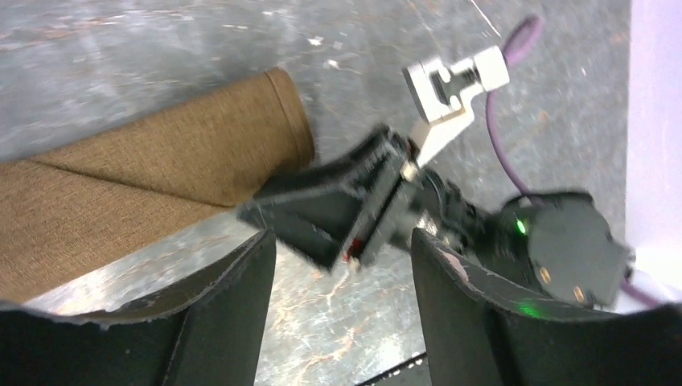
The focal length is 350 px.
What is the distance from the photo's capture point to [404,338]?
1.305 ft

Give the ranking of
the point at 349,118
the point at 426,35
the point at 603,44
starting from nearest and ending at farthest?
the point at 349,118 → the point at 426,35 → the point at 603,44

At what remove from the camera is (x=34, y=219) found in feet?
0.691

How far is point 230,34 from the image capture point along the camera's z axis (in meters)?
0.277

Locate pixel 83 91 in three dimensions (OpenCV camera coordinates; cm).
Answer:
(-17.9, -7.0, 23.4)

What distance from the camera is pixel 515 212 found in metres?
0.206

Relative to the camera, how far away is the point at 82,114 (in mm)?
235

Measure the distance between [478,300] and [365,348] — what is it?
32.8 centimetres

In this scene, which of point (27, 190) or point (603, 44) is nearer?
point (27, 190)

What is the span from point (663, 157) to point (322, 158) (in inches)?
25.24

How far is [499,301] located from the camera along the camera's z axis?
7.4 cm

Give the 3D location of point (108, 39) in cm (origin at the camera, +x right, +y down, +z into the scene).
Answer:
(-16.5, -10.8, 23.9)

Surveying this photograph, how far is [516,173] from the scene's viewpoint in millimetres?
472

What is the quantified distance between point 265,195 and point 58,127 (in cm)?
14.4

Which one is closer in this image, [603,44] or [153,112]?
[153,112]

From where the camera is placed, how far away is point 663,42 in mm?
577

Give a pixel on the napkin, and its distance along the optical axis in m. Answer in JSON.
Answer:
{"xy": [160, 185], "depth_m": 0.238}

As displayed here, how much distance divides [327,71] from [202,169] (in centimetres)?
14.8
